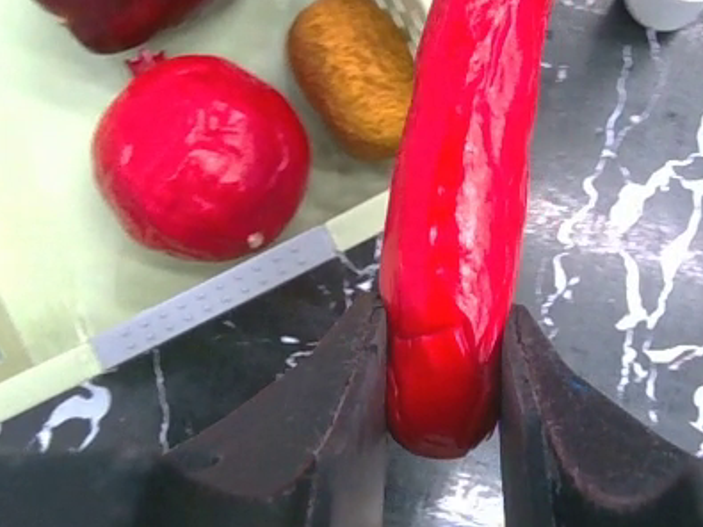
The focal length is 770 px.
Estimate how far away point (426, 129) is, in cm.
13.1
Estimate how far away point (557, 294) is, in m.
0.324
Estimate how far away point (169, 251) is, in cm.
26.9
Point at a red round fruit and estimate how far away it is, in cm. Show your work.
Location: (200, 139)
Opposite edges: (106, 113), (298, 209)
Apparent size = sqrt((298 - 106)^2 + (209 - 113)^2) = 215 px
Physical size: about 7.2 cm
Distance = focal length * physical size / apparent size = 770 * 7.2 / 215 = 25.8 cm
